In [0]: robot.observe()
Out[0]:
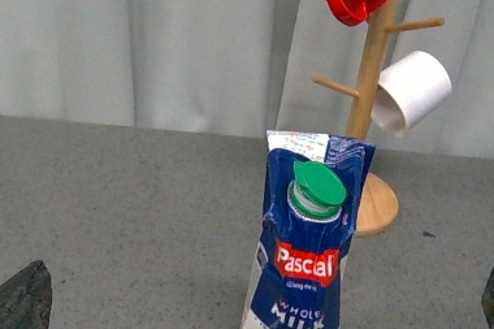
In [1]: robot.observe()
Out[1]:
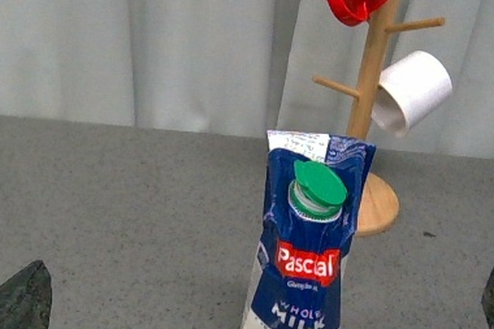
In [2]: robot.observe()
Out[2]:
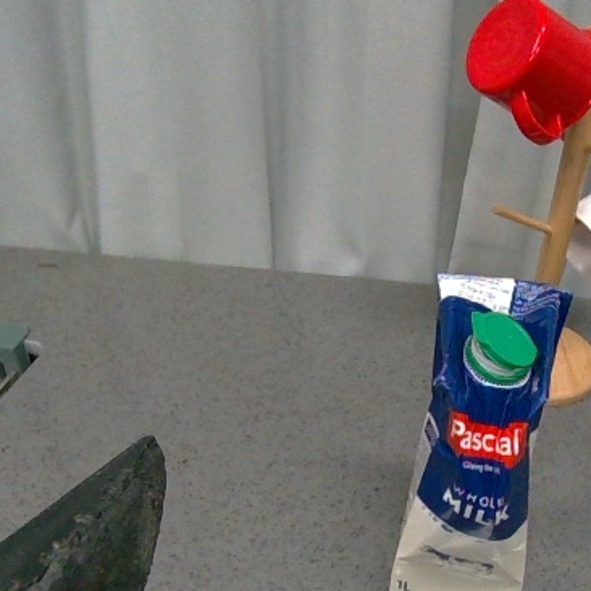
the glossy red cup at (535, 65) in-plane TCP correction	0.093 metres right, then 0.018 metres up
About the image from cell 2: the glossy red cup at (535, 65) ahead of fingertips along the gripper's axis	0.350 metres
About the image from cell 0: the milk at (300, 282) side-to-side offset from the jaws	0.037 metres right
